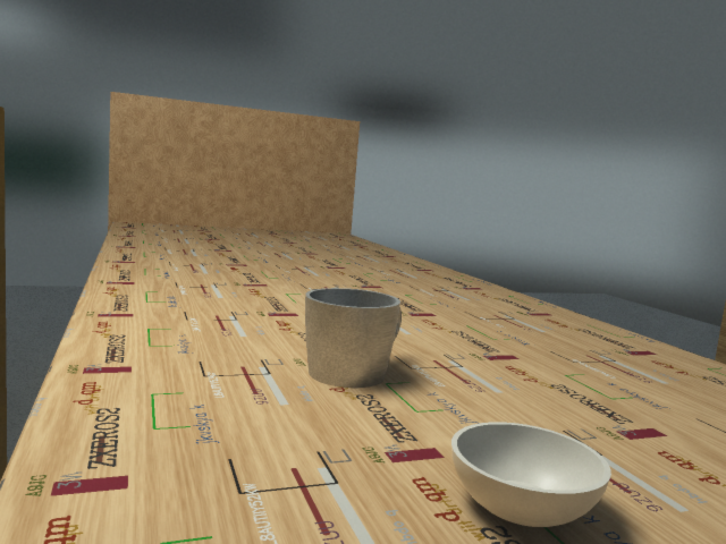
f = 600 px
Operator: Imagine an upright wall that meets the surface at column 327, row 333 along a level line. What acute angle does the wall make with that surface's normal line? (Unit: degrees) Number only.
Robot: 84
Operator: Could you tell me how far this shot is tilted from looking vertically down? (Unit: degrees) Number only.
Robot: 81
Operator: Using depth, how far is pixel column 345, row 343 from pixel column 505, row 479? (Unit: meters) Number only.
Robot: 0.18
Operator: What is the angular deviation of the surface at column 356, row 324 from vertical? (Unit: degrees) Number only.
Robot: 4
